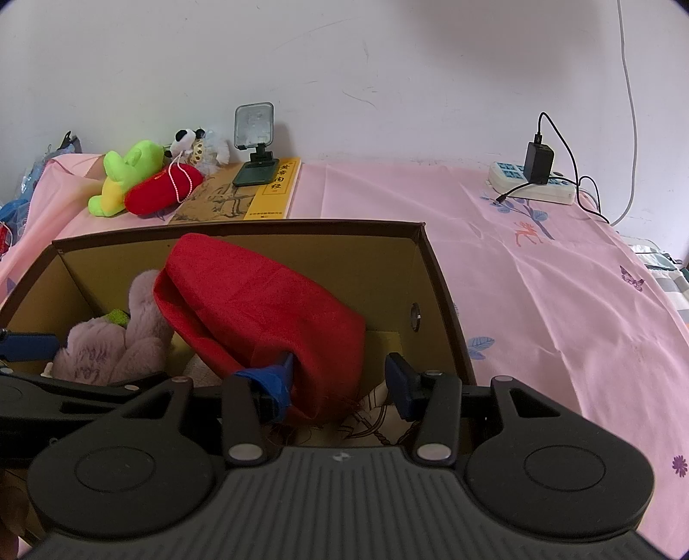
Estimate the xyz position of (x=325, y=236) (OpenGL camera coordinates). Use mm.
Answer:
(-12, 31, -213)

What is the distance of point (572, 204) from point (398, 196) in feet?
1.115

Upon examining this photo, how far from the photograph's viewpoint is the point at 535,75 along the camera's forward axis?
17.18 inches

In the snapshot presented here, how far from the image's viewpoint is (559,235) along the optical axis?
39.5 centimetres

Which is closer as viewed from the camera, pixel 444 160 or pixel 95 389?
pixel 95 389

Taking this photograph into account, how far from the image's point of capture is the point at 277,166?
20.93 inches

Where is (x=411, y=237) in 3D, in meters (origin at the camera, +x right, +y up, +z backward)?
(0.045, 0.031, -0.210)

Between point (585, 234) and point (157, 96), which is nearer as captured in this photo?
point (585, 234)

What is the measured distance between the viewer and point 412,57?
0.449 m

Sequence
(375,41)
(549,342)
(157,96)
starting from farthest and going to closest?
(157,96)
(375,41)
(549,342)

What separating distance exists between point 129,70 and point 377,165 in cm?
54.8

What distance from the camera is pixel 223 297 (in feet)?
0.560

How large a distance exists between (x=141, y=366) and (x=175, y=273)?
0.058 metres

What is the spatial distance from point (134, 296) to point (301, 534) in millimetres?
210

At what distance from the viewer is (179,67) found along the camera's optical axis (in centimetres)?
44.5

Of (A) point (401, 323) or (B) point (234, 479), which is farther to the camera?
(A) point (401, 323)

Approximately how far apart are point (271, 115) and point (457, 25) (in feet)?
1.209

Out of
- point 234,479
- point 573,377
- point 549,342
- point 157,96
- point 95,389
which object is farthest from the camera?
point 157,96

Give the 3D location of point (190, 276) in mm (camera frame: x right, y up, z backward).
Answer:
(-88, 4, -171)

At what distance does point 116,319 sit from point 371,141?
508 millimetres

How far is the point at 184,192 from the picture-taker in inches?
19.24

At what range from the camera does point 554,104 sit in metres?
0.468

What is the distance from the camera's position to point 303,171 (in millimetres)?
538
